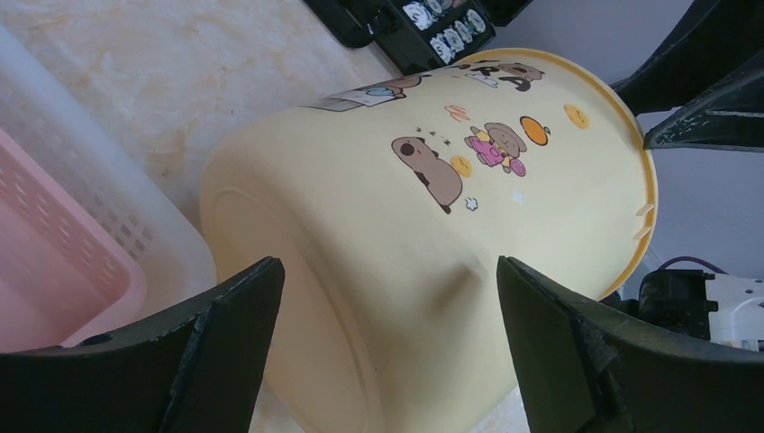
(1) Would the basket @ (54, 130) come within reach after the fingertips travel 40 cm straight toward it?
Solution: yes
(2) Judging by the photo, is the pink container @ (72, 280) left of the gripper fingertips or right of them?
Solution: left
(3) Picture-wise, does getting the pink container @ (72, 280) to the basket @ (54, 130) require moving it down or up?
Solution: up
